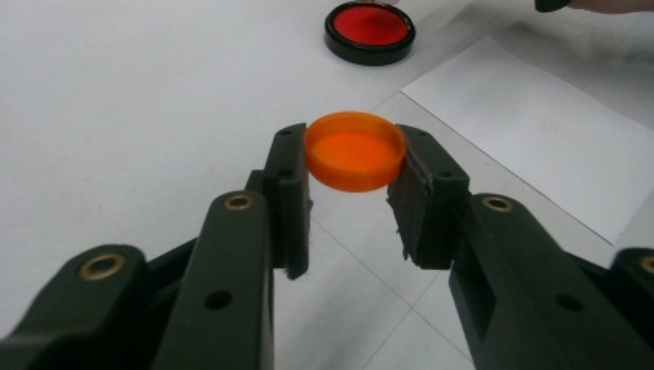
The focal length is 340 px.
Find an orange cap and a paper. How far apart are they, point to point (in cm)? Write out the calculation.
Orange cap: at (352, 141), depth ≈ 11.1 cm
Paper: at (571, 147), depth ≈ 20.8 cm
Difference in the image plane ≈ 14.5 cm
Depth difference = 20.8 - 11.1 = 9.7 cm
Total distance = √(difference in the image plane² + depth difference²) = √(14.5² + 9.7²) = 17.4 cm
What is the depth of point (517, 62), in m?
0.256
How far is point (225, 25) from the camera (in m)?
0.264
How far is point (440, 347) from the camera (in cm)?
13.9
